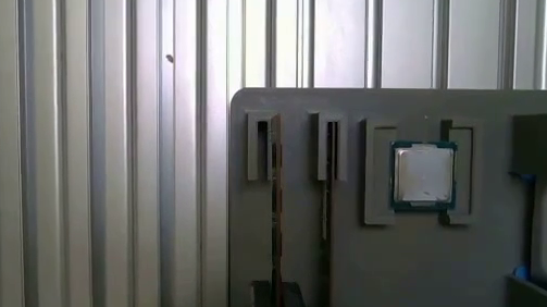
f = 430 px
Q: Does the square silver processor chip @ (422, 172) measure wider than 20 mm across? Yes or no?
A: yes
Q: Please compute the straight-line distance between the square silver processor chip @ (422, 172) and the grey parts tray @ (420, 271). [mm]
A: 58 mm
